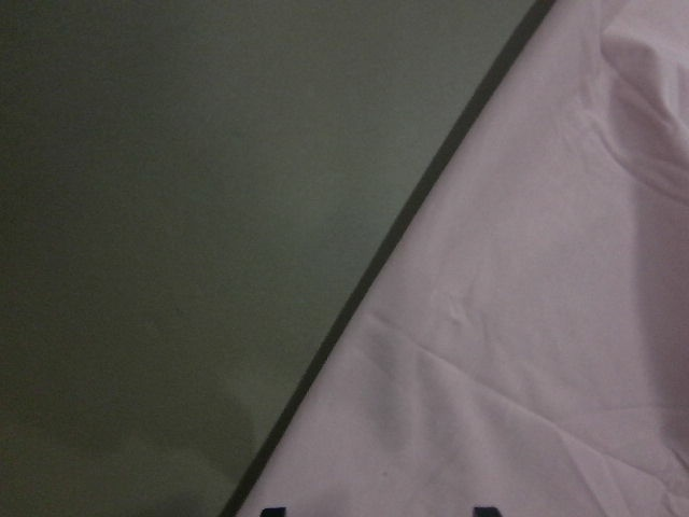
How far from the camera would you say point (x=664, y=56) is (millimeters)?
238 mm
Compute the depth of point (x=593, y=251) in camera coordinates. I need it in millimeters.
220 mm
Depth of point (x=168, y=492) from the viewer (millimeters)?
165 mm
how far away is point (x=124, y=81) from the camera in this shot
I need it in millimeters.
169 mm
please estimate depth for point (x=143, y=349)
I need it in millimeters.
166 mm
From where this photo was taken, how far away is point (x=375, y=78) (millimeters)?
196 mm
Let me check the distance from point (x=124, y=81) to point (x=168, y=492). I need it in millimeters.
138 mm
